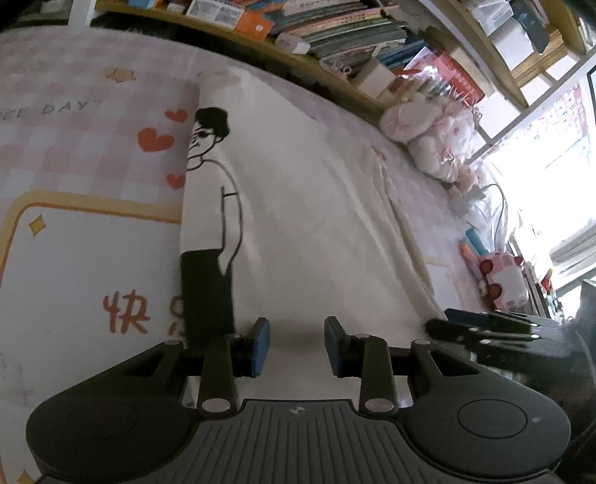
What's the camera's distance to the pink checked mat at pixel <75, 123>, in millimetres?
161

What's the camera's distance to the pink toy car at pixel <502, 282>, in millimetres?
397

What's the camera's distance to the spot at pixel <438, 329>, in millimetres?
222

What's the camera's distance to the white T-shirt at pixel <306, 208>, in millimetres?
219

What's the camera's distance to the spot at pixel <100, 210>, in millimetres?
150

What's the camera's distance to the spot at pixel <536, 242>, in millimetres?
1643

